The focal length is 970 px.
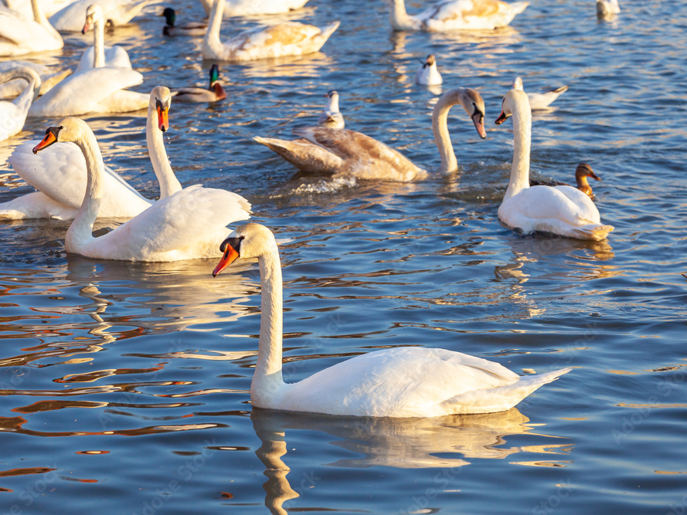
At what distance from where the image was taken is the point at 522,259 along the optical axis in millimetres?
8125

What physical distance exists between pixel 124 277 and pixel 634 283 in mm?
4013

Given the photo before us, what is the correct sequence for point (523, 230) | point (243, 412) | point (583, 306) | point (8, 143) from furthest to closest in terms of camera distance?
point (8, 143) > point (523, 230) > point (583, 306) > point (243, 412)

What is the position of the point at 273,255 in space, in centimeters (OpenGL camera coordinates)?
(-39, 1, -531)

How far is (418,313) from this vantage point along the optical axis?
6.80 metres

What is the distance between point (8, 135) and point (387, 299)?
750cm

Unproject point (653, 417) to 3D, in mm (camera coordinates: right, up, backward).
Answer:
(1687, -871, -5267)

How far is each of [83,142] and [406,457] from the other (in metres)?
4.66

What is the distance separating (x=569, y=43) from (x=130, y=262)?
11650 millimetres

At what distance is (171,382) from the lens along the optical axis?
569 cm

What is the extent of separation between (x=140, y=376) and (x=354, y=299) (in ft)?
6.33

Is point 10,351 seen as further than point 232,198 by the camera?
No

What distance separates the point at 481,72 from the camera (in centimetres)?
1581

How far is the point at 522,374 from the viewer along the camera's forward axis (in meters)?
5.74

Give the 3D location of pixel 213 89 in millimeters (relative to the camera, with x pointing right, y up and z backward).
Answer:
(-1934, 2509, -14373)

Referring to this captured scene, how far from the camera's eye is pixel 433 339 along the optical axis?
6.30 meters

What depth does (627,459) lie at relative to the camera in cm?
480

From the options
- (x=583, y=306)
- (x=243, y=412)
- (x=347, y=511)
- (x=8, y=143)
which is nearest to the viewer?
(x=347, y=511)

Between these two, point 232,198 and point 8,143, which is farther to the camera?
point 8,143

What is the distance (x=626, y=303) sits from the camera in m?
7.00

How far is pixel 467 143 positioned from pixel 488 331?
6.25 meters

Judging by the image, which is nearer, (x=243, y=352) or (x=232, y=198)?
(x=243, y=352)

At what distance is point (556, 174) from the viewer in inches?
427
